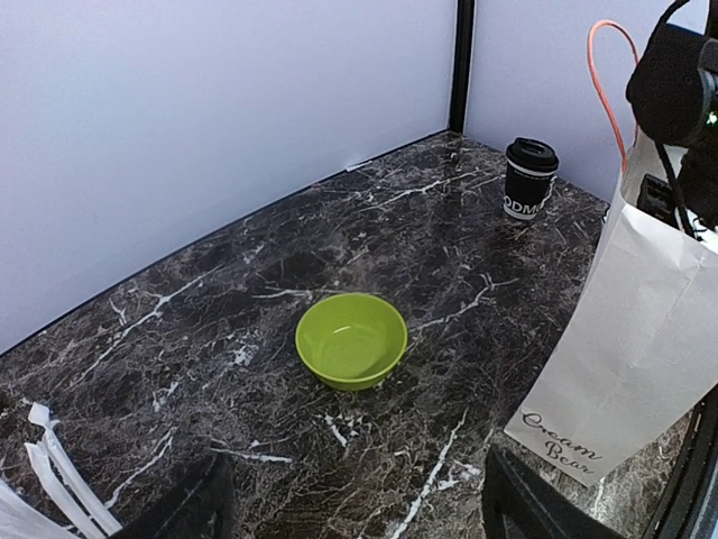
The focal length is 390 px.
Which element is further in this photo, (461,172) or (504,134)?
(504,134)

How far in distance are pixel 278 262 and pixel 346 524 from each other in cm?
36.4

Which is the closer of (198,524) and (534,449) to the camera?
(198,524)

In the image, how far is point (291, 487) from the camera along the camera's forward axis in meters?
0.316

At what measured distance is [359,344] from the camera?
0.421 metres

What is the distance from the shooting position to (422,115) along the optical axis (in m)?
0.848

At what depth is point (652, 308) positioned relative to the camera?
0.588 feet

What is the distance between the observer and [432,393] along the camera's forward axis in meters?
0.386

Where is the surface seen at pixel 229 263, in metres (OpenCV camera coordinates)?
(-0.177, -0.011, 0.549)

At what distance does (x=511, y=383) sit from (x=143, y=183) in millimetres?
557

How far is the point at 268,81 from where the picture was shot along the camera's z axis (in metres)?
0.558

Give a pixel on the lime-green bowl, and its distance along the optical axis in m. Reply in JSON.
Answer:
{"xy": [351, 339], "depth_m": 0.425}

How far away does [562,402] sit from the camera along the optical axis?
269mm

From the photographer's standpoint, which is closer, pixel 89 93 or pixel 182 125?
pixel 89 93

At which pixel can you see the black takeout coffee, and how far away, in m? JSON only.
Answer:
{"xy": [530, 177], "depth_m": 0.545}

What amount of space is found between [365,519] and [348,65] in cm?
69.1

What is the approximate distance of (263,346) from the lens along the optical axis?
0.439m

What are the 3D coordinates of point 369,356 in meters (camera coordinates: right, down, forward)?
(0.022, 0.093, 0.412)

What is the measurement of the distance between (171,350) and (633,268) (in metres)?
0.471
